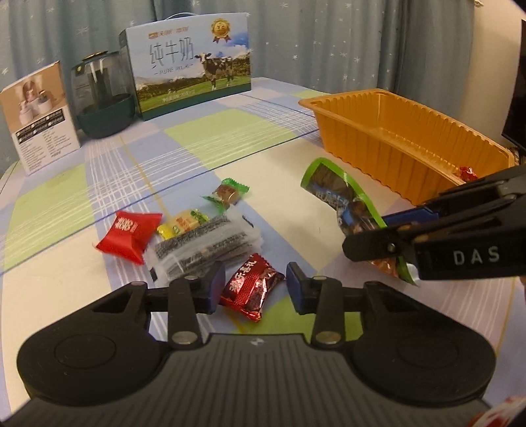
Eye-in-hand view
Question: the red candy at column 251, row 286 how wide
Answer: It's about 26 mm across.

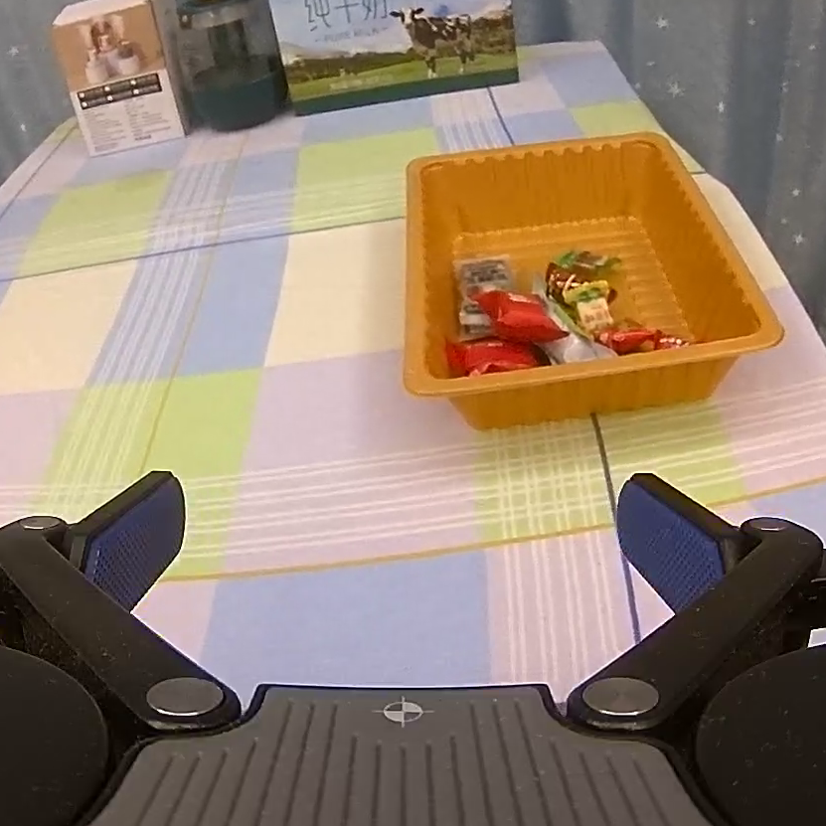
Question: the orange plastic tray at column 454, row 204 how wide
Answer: It's about 219 mm across.

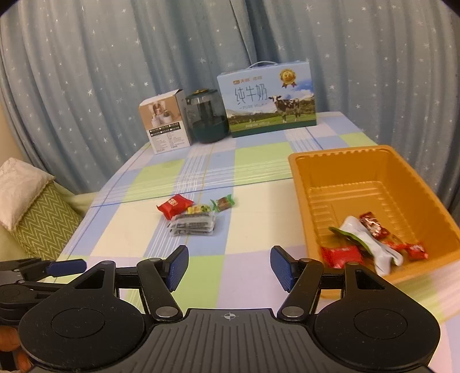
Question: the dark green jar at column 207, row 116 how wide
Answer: It's about 119 mm across.

